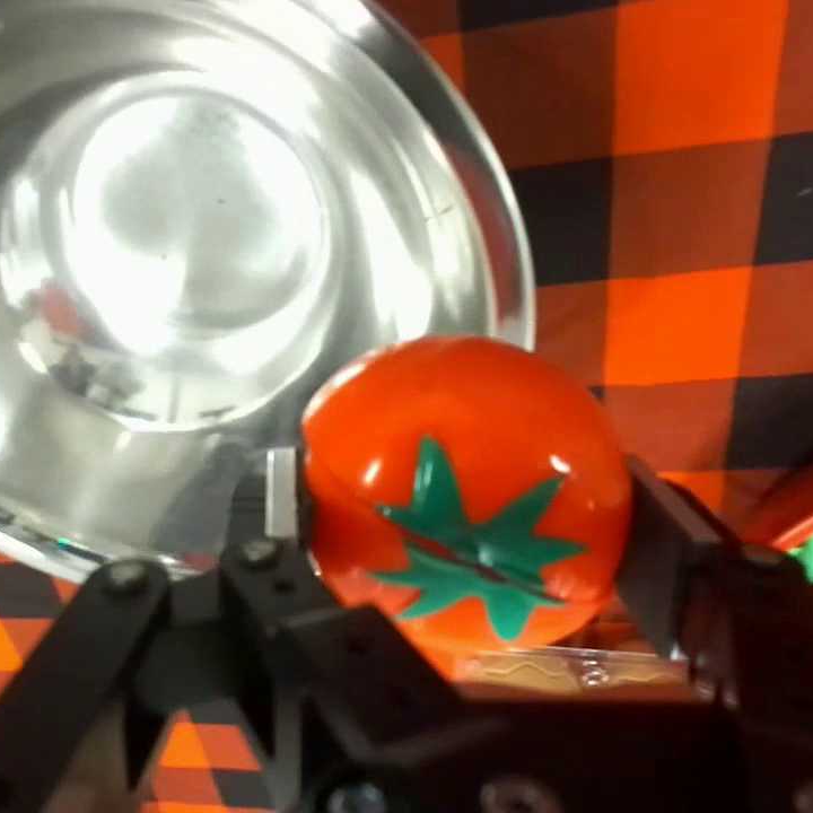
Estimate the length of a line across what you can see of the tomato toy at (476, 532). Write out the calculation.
Physical span: about 5.6 cm
Edges: (420, 340), (510, 645)
Span in pixels = sqrt((510 - 420)^2 + (645 - 340)^2) = 318 px
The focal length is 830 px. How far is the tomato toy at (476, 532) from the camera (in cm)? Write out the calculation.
Depth = focal length * physical span / span in pixels = 830 * 5.6 / 318 = 14.6 cm
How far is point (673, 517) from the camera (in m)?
0.138
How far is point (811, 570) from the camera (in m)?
0.276
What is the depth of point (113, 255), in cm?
26.6
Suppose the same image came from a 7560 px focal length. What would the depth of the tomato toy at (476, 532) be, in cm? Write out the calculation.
Depth = focal length * physical span / span in pixels = 7560 * 5.6 / 318 = 133.1 cm
